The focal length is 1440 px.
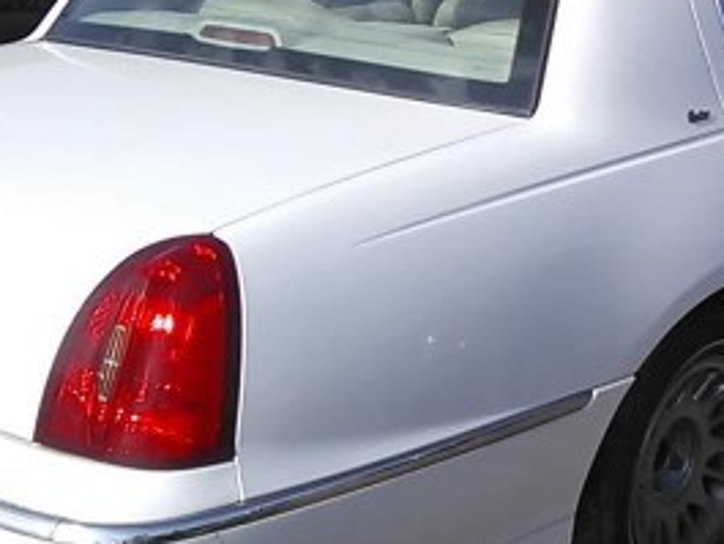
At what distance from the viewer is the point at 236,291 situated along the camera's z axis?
2.20 metres

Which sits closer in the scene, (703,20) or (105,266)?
(105,266)

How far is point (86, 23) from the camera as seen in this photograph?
144 inches

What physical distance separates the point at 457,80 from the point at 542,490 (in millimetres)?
835

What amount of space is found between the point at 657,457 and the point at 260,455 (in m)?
1.10

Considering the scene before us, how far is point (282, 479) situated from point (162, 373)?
248 mm

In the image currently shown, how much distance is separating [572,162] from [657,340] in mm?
384

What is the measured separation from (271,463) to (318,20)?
134 centimetres

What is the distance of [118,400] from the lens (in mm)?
2170

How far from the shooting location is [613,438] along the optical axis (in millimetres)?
2748

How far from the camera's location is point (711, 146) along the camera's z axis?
2.91m

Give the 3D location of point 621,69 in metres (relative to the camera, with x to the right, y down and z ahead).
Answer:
(0.51, -0.40, 2.83)

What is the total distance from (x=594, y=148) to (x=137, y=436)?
105 cm

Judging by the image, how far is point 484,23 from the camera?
3024 millimetres

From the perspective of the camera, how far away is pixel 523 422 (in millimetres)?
2507

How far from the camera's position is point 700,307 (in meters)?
2.90

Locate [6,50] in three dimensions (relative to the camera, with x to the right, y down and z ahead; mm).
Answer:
(-860, -536, 3556)

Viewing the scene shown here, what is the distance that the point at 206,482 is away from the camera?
2.16 meters

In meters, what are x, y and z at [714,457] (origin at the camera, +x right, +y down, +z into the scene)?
(0.78, 0.41, 3.16)
